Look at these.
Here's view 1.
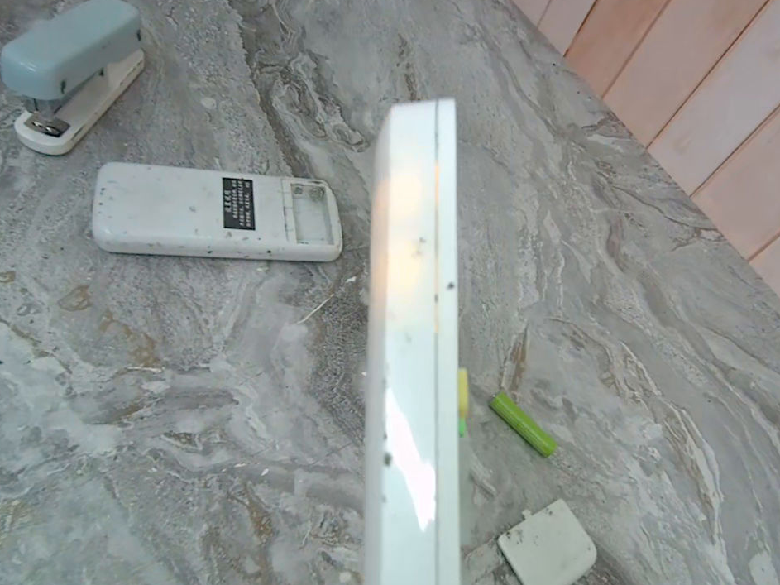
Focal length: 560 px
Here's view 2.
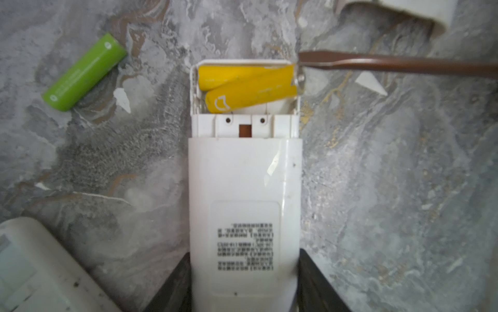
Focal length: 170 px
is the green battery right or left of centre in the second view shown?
left
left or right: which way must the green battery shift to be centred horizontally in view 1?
left
